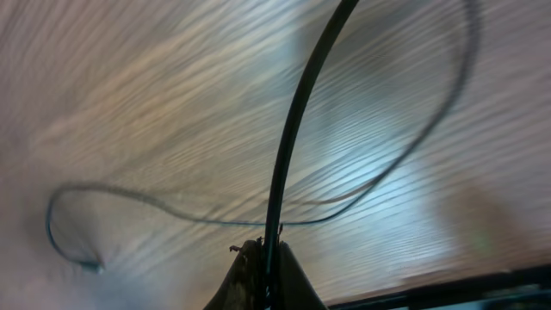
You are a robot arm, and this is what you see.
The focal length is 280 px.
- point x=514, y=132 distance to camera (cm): 21.9
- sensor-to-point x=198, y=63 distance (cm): 23.3
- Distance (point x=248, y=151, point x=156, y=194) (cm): 12.9
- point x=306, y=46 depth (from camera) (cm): 21.2
